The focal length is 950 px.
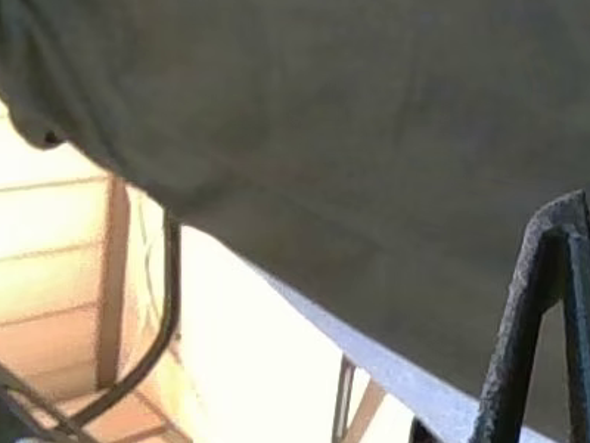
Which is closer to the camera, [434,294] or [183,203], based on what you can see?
[434,294]

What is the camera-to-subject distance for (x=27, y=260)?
151.2 cm

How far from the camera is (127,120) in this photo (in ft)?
1.596

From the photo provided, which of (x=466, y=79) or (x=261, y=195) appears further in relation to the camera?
(x=261, y=195)

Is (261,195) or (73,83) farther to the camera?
(73,83)

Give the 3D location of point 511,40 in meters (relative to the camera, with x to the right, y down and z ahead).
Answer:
(0.064, -0.054, 0.283)

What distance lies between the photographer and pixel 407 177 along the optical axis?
0.334m

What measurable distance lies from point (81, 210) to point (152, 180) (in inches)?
41.88

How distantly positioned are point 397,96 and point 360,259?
2.63 inches

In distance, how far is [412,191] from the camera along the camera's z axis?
0.332 metres

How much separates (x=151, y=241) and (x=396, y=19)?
48.18 inches

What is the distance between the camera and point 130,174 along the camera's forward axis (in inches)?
20.11

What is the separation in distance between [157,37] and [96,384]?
128.9 cm

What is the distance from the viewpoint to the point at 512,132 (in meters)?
0.290

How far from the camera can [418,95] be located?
322 mm

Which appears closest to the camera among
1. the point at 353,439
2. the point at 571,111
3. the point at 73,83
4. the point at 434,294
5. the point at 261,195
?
the point at 571,111

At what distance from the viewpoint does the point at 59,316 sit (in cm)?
158.3

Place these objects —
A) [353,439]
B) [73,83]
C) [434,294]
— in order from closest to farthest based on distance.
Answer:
[434,294], [73,83], [353,439]

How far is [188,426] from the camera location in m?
1.514

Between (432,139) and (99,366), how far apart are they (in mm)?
1402

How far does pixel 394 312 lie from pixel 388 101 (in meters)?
0.077

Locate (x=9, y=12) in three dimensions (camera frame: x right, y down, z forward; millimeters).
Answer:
(-137, -104, 530)

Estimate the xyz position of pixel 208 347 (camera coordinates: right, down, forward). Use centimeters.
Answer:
(-11.2, 17.8, 143.0)
